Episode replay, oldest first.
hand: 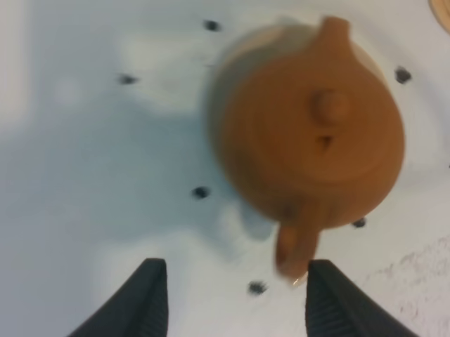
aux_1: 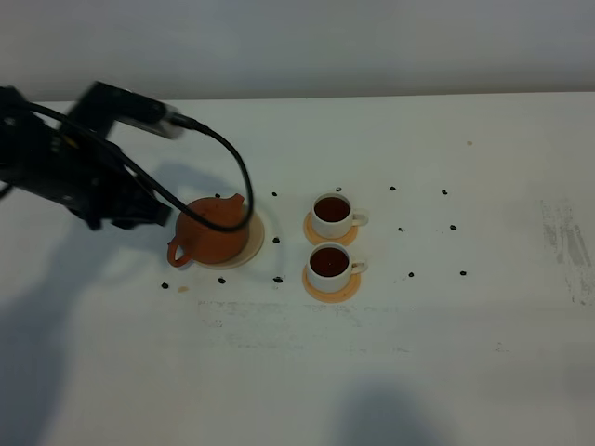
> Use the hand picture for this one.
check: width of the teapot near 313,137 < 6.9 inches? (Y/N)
Y.
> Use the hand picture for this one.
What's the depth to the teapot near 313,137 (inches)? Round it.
Approximately 7 inches.
